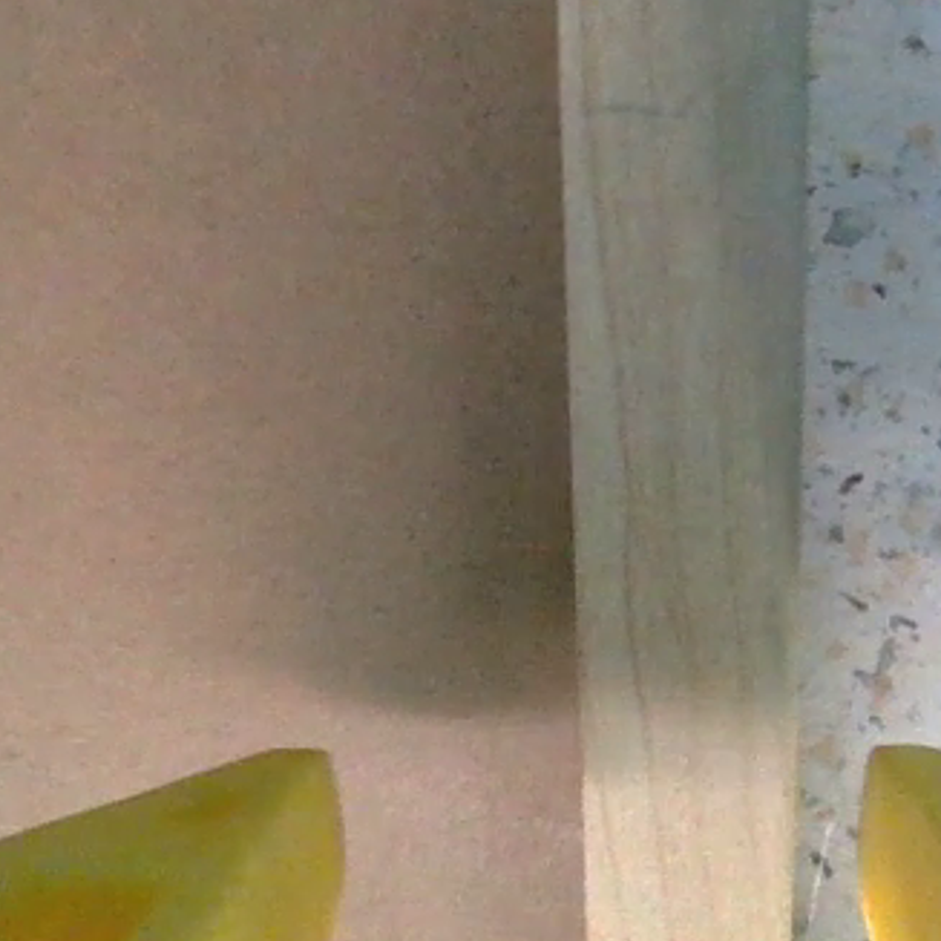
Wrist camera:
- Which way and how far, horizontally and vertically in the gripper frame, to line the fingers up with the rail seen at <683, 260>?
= 7 millimeters right, 41 millimeters up
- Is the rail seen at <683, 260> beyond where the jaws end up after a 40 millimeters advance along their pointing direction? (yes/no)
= No
